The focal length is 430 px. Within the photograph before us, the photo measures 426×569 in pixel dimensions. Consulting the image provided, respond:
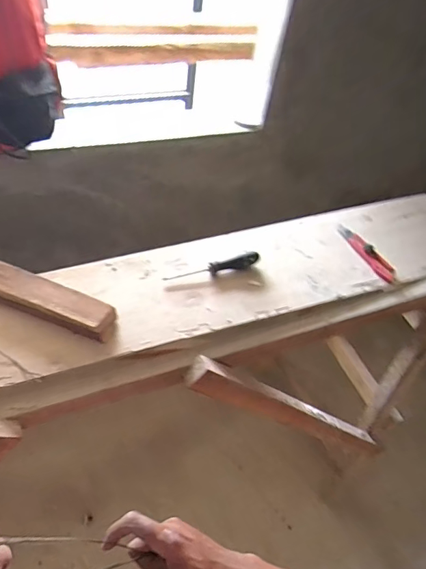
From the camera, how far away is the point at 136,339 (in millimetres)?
714

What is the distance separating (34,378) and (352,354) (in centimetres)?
92.3

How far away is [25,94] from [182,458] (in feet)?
3.822

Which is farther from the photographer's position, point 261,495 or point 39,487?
point 261,495

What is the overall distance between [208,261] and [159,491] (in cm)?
96.5

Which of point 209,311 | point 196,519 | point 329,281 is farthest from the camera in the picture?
point 196,519

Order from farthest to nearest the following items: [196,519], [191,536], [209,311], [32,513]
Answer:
[196,519] → [32,513] → [209,311] → [191,536]

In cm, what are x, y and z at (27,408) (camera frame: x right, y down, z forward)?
(-28.9, 19.4, 63.0)

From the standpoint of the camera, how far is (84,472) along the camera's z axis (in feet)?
4.435

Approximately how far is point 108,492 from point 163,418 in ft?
1.025

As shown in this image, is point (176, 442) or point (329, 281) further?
point (176, 442)

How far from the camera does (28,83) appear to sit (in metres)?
1.041

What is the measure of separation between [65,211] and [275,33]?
0.737m

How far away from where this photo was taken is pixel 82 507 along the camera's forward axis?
4.351ft

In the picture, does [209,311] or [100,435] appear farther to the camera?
[100,435]

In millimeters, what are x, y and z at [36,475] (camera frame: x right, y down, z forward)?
(-567, 616, 1277)

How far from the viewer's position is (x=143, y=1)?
1482mm

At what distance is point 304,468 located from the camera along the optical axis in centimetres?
144.9

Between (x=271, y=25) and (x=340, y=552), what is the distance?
165.4 centimetres

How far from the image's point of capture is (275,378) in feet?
5.611

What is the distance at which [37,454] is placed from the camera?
128.6cm

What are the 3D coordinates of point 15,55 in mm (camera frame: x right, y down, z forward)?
(-443, -500, 1005)

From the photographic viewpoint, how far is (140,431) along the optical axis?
1427mm
